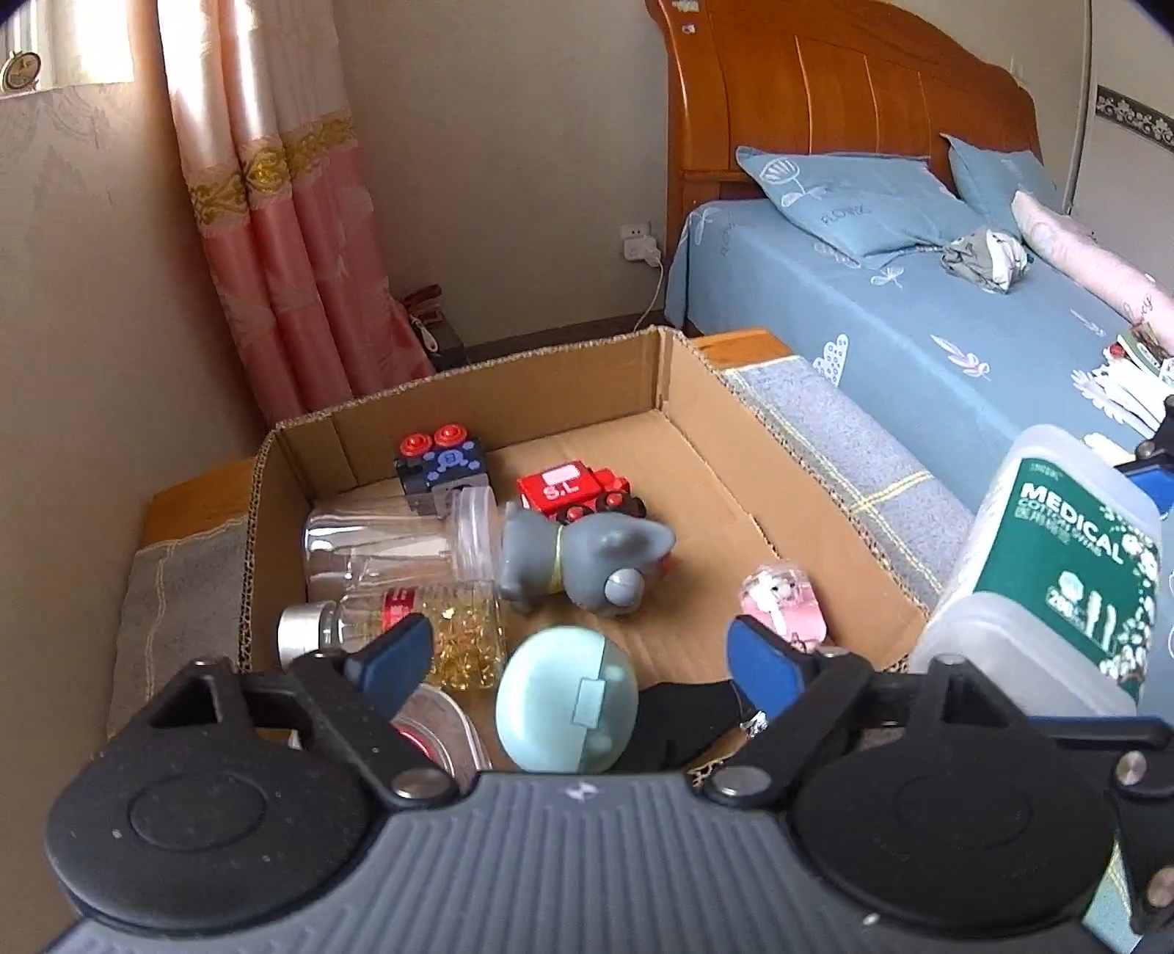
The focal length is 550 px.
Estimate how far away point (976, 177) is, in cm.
112.2
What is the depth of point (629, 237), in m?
1.33
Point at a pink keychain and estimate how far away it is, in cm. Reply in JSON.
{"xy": [776, 594], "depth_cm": 22.4}
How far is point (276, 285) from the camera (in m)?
0.52
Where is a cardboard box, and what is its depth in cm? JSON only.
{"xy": [637, 405], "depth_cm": 36.5}
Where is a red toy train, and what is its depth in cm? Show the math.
Location: (569, 492)
Endpoints: (521, 496), (630, 487)
Span in pixels = √((630 − 521)² + (496 − 487)²) = 109 px
Physical span ≈ 5.5 cm
Distance from the camera = focal length × physical span ÷ span in pixels = 550 × 5.5 ÷ 109 = 27.8 cm
